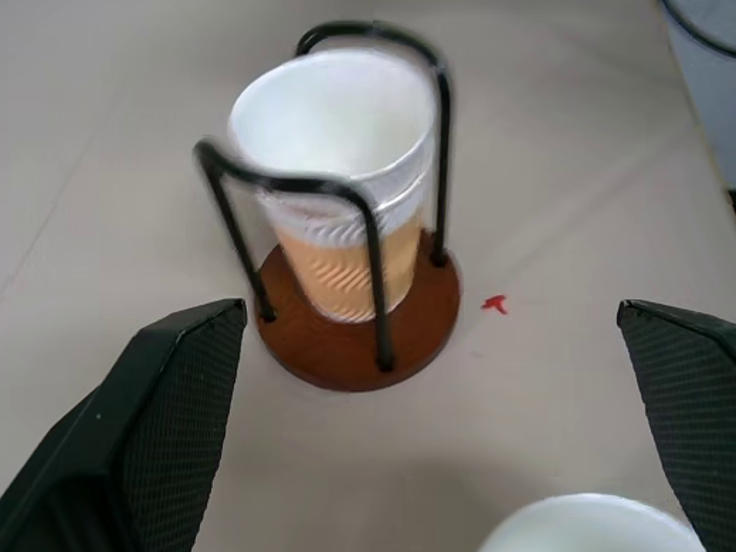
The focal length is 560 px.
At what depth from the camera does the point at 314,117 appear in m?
0.23

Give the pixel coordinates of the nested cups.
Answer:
(339, 172)

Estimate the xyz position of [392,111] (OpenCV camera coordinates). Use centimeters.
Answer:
(1.0, -6.5, 21.9)

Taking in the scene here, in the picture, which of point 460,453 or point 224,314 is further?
point 460,453

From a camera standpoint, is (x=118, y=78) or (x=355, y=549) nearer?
(x=355, y=549)

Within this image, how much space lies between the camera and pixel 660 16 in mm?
406

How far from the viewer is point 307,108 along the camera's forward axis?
0.22 meters

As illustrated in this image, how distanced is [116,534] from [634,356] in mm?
85

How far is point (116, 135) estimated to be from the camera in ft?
1.24

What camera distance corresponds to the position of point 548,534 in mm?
155

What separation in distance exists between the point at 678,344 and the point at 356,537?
17.5 cm

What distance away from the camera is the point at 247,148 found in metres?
0.21

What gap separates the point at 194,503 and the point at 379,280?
0.428 feet

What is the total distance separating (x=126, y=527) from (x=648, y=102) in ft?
1.27

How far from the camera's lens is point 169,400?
0.07m

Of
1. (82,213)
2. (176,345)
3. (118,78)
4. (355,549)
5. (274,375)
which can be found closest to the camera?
(176,345)

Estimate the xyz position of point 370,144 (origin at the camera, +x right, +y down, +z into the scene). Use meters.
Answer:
(0.001, -0.054, 0.230)

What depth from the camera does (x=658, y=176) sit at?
32.0cm
